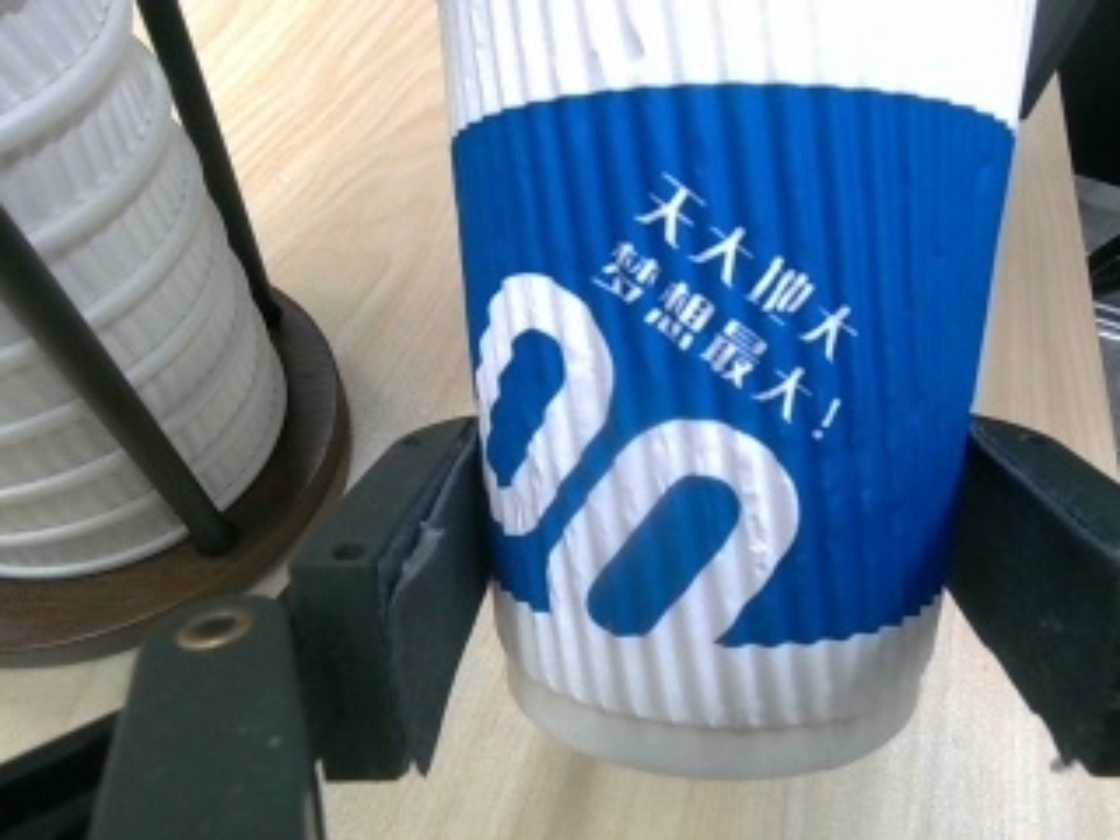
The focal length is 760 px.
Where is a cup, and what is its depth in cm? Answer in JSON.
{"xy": [733, 159], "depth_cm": 5.6}
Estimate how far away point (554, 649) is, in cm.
7.4
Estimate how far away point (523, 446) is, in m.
0.07
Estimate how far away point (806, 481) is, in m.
0.06
